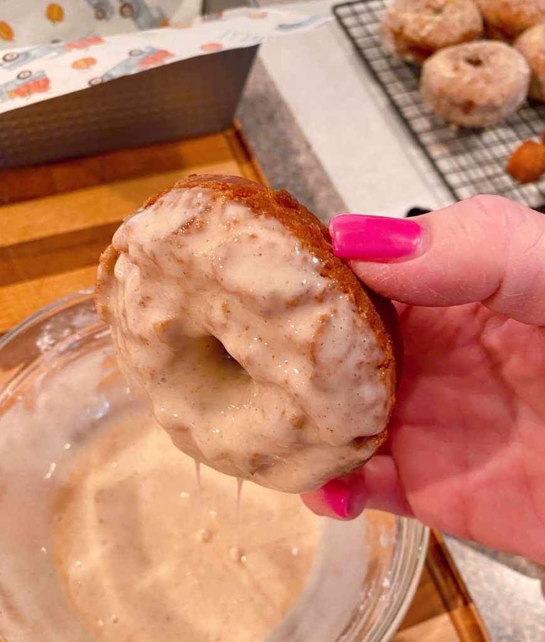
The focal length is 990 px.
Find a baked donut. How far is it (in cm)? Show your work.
Location: (250, 331)
Opposite edges: (145, 204), (355, 465)
Size in pixels = √((355 − 145)² + (465 − 204)²) = 335 px
Physical size ≈ 7.6 cm
Depth = focal length × physical size / size in pixels = 990 × 7.6 / 335 = 22.5 cm
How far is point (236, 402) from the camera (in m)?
0.240
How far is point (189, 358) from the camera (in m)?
0.243
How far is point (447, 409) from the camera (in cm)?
28.2
